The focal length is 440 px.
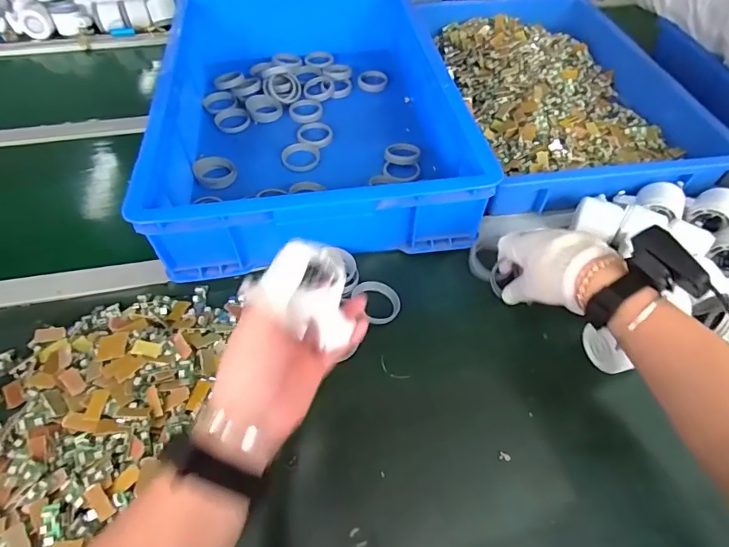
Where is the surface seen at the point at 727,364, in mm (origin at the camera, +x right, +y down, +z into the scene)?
(284, 71, 338)

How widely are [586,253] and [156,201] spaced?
0.472m

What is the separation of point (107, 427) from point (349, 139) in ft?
1.752

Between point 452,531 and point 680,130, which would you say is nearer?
point 452,531

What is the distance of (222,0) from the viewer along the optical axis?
86.6cm

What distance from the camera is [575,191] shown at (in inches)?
23.40

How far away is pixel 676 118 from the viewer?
2.321 feet

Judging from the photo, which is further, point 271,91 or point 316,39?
point 316,39

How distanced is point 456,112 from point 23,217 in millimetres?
709

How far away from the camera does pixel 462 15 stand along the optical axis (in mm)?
953

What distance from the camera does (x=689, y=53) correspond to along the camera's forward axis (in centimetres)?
80.6

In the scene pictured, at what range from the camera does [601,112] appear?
77.7 cm

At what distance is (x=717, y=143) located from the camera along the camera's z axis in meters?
0.641

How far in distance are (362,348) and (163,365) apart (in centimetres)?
20.9

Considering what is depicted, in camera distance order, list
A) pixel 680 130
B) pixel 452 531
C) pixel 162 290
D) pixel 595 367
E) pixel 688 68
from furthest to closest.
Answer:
pixel 688 68, pixel 680 130, pixel 162 290, pixel 595 367, pixel 452 531

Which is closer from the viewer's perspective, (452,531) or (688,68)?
(452,531)

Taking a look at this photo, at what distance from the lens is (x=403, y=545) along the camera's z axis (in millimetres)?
388

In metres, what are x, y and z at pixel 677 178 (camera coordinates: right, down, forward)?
(0.431, -0.130, 0.599)

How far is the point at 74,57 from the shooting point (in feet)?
3.634

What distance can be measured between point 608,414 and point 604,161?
15.30 inches

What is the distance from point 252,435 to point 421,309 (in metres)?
0.300

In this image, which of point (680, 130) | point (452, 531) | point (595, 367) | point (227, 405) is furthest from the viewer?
point (680, 130)

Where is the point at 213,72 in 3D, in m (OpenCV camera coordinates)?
(-0.298, -0.397, 0.886)
